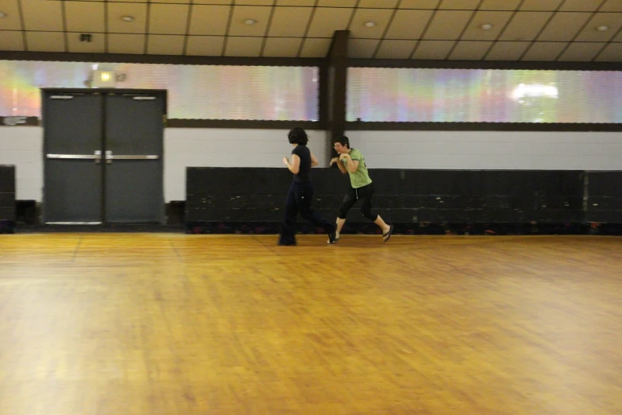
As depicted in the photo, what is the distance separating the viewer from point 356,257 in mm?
9344

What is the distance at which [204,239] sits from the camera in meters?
11.7

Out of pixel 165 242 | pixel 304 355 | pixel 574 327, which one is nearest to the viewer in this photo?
pixel 304 355

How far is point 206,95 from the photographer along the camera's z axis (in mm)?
13383

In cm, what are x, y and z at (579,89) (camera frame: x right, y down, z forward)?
(496, -218, 1414)

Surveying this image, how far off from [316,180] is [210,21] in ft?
10.2

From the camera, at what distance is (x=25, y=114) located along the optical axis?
42.6ft

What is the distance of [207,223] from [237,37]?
3161mm

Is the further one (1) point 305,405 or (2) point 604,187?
(2) point 604,187

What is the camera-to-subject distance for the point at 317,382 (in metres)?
3.80

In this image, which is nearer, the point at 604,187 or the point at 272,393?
the point at 272,393

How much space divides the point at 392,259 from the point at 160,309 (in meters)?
4.02

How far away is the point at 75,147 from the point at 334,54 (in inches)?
187

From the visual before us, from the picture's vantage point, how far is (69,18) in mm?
12125

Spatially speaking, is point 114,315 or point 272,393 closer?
point 272,393

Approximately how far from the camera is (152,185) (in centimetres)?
1352

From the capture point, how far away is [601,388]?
3.73 meters

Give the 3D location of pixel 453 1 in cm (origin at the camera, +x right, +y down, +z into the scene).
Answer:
(227, -328, 1223)

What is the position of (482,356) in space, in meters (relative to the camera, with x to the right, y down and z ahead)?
(0.98, 0.85, 4.37)

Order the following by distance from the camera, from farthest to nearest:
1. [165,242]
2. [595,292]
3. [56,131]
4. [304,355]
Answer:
1. [56,131]
2. [165,242]
3. [595,292]
4. [304,355]

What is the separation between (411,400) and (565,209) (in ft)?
33.7

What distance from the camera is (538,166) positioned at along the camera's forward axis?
553 inches

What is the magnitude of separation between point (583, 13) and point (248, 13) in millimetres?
5532
